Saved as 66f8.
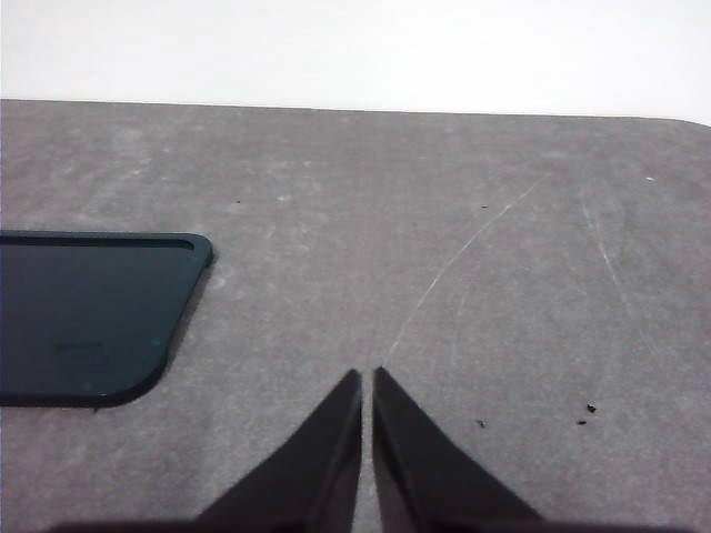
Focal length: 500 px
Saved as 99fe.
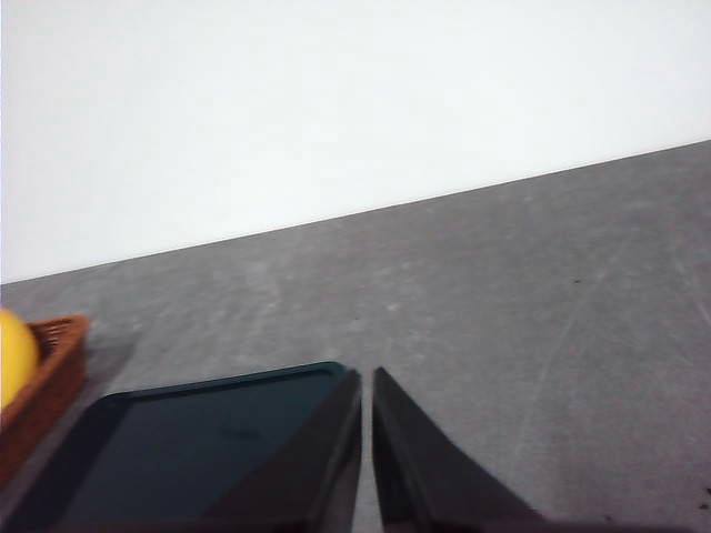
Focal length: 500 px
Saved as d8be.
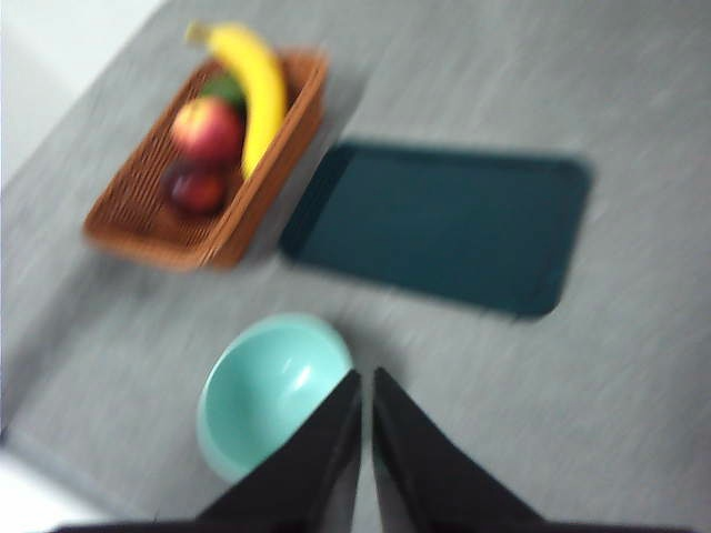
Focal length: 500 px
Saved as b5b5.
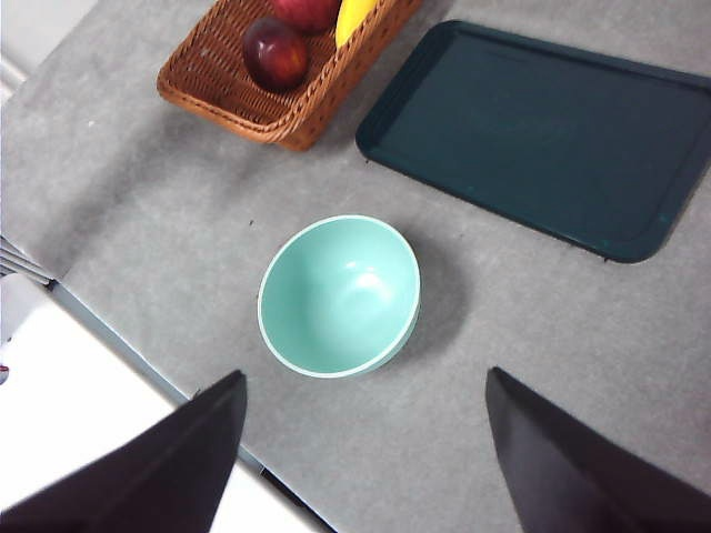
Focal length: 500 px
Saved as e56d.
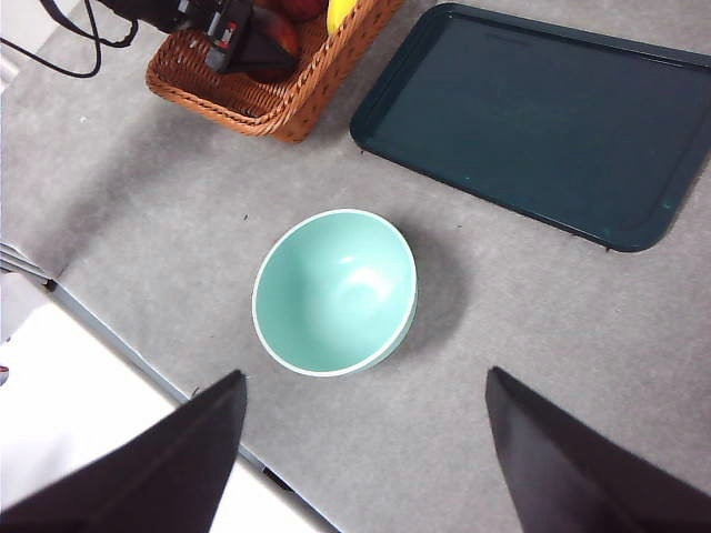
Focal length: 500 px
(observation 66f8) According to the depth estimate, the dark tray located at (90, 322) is 0.301 m from the camera.
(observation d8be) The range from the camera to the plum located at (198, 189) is 0.518 m.
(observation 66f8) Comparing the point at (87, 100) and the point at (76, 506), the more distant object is the point at (87, 100).
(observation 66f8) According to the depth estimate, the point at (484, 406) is 0.263 m from the camera.
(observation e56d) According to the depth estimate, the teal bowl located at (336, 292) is 0.397 m from the camera.
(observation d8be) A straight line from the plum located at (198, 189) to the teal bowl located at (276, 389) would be 0.230 m long.
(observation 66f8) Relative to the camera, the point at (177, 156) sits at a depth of 0.529 m.
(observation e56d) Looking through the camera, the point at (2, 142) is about 0.645 m away.
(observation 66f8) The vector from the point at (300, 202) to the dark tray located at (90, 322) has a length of 0.206 m.
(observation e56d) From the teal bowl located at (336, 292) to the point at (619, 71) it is 0.276 m.
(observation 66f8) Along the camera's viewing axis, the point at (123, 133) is 0.576 m out.
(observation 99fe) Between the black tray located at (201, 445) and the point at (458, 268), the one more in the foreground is the black tray located at (201, 445).
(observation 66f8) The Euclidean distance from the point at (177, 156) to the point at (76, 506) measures 0.393 m.
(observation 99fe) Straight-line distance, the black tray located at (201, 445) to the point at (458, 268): 0.317 m.
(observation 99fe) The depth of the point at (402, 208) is 0.747 m.
